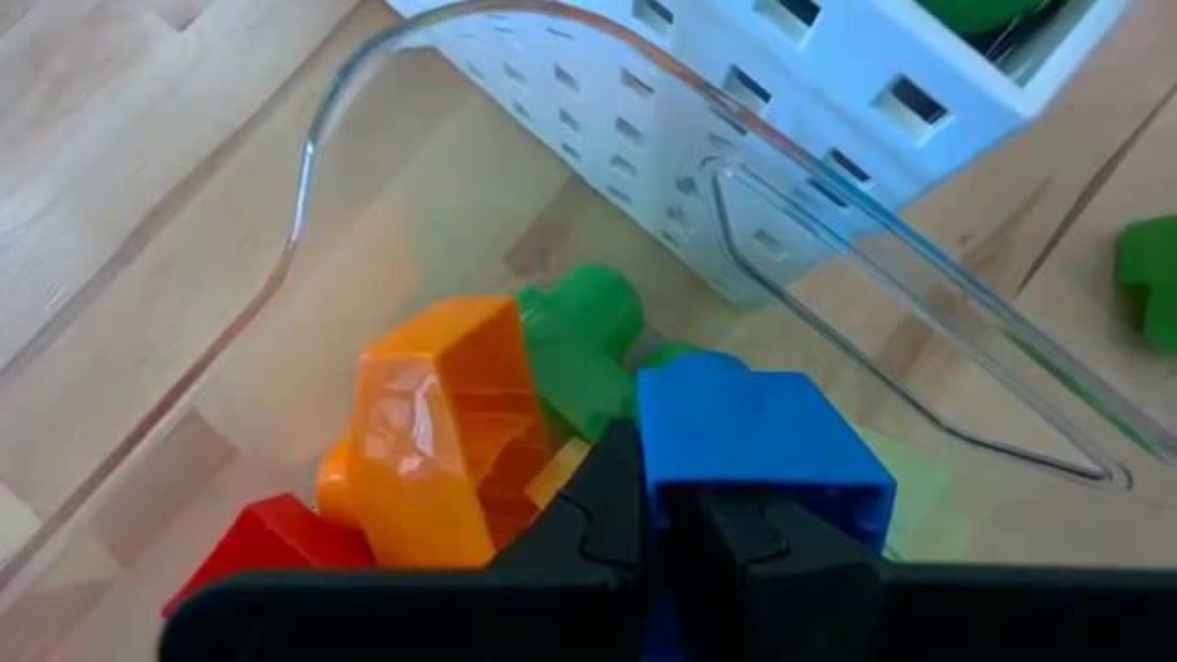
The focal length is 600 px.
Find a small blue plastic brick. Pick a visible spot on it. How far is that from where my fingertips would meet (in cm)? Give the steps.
Where the fingertips would meet: at (648, 441), depth ~ 11.0 cm
Small blue plastic brick: at (745, 425), depth ~ 8.9 cm
Ahead = object depth - fingertip depth = 8.9 - 11.0 = -2.1 cm
Right of the fingertips ~ 1.3 cm
Down from the fingertips ~ -0.6 cm
Distance = sqrt(ahead**2 + right**2 + down**2) = sqrt((-2.1)**2 + 1.3**2 + (-0.6)**2) = 2.5 cm
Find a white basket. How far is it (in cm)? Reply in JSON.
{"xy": [811, 57], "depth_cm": 7.8}
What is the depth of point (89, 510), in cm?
17.8
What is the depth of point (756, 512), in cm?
6.9
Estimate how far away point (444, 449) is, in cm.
12.3
